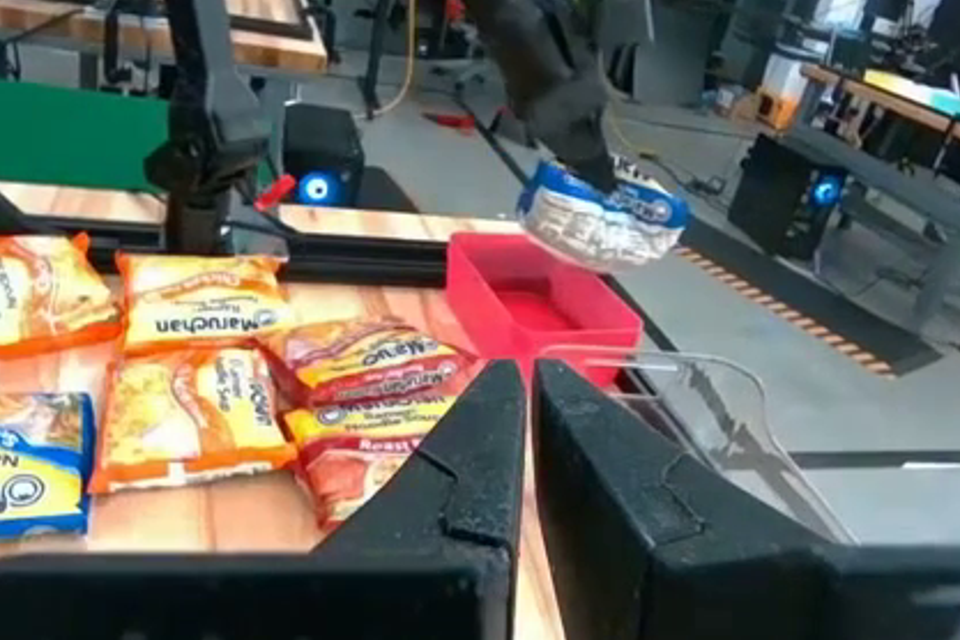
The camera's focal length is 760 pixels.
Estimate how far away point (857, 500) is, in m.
2.026
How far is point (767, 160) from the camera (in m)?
3.644
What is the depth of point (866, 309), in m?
3.230
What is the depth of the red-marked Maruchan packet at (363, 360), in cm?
57.3
